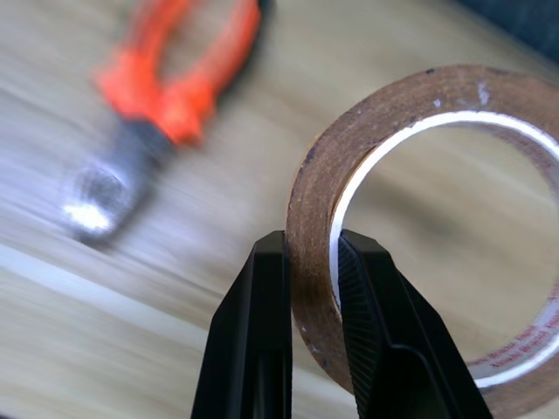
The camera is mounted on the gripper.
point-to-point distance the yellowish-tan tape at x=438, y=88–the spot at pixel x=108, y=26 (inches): 5.7
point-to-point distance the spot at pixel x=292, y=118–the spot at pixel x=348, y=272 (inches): 4.4
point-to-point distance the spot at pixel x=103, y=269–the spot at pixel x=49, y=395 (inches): 2.2
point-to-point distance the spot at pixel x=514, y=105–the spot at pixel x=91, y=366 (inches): 7.2
